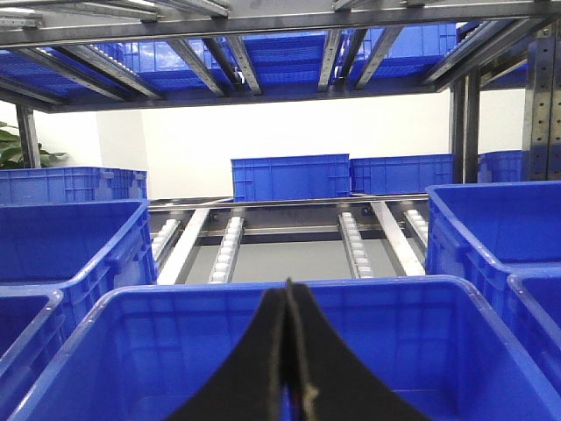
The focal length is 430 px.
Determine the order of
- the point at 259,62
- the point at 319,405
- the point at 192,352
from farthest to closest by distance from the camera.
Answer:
1. the point at 259,62
2. the point at 192,352
3. the point at 319,405

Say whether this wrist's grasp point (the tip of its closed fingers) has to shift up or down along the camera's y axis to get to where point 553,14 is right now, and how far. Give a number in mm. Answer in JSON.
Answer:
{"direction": "up", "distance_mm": 519}

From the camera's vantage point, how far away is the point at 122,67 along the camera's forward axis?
1648 mm

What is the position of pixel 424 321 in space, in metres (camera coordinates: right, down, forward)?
(0.176, 0.144, 0.519)

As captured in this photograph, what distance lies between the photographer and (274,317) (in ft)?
0.307

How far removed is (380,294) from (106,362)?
0.321m

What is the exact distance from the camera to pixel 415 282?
1.651 ft

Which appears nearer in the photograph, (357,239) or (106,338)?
(106,338)

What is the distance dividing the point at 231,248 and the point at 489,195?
55.3cm

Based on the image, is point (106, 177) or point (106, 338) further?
point (106, 177)

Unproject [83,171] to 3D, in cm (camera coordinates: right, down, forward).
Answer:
(-70.0, -10.5, 156.8)

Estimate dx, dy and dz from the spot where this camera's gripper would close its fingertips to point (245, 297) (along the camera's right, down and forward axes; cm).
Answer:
(-4.1, 8.4, 39.7)

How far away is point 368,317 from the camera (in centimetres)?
51.9

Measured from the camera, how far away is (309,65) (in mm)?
1776

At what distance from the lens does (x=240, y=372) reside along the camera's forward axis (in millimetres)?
75

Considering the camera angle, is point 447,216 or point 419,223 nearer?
point 447,216

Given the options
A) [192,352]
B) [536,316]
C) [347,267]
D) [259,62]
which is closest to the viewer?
[536,316]

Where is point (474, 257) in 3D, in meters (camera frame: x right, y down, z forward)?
(0.266, 0.077, 0.588)

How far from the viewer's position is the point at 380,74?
1978 millimetres

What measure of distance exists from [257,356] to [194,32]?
3.753 ft

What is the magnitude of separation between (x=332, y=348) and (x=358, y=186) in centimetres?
183.6

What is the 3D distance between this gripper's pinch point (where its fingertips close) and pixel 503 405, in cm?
38.4

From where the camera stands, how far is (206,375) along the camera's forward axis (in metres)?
0.553

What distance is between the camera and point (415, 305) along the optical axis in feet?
1.681

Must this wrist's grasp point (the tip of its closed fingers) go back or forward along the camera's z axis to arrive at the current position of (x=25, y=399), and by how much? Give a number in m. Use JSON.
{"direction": "forward", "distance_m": 0.246}

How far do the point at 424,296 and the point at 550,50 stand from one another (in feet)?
3.752

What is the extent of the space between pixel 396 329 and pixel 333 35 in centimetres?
105.4
